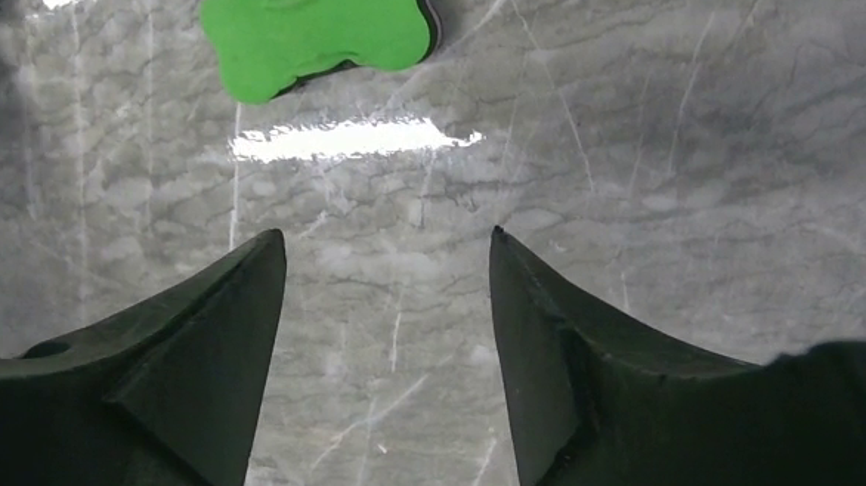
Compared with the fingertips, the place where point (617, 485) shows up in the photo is lower.
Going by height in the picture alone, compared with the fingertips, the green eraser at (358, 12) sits higher.
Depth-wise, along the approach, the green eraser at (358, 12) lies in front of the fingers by 6.2 centimeters.
